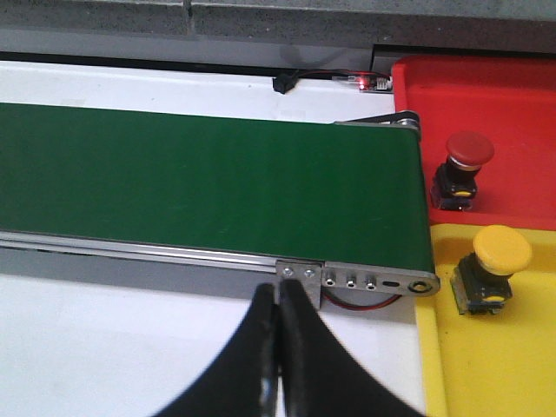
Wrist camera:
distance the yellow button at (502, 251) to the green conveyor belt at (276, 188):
16.6 cm
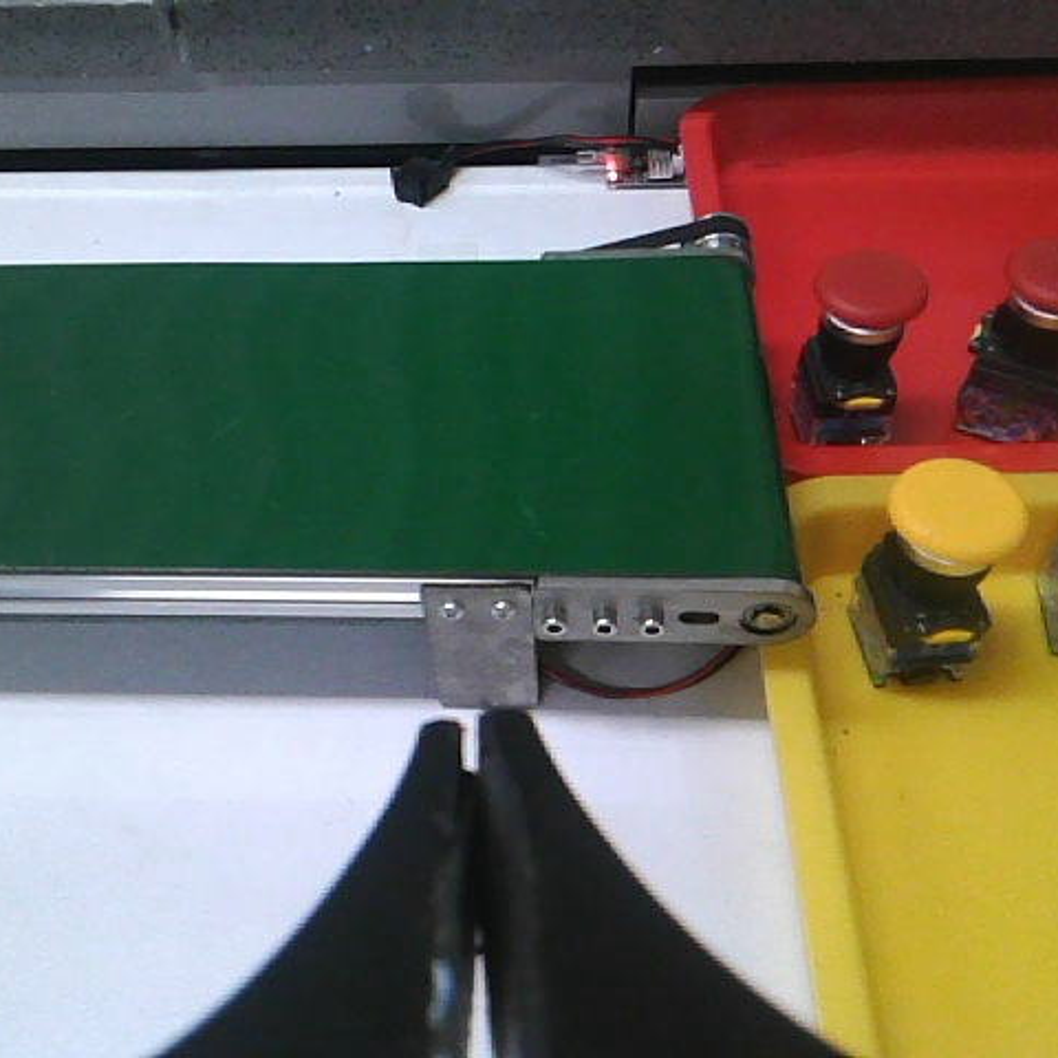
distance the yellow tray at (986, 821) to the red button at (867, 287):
17.2 cm
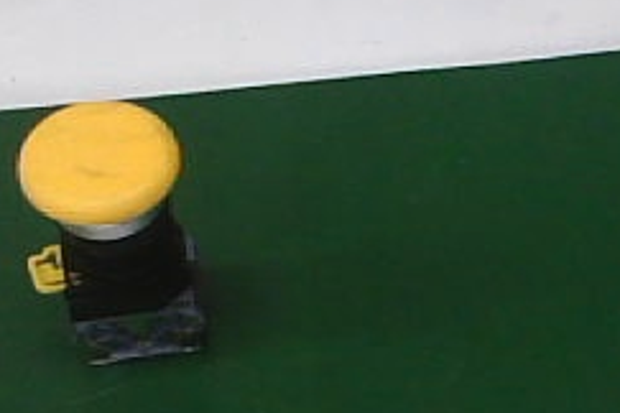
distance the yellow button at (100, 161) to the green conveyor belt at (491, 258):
12.8 cm
